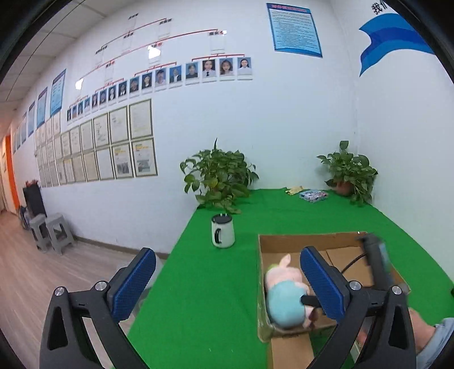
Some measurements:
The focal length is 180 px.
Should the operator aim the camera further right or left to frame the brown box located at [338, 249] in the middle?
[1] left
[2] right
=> [2] right
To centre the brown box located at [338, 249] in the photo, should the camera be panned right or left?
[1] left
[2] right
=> [2] right
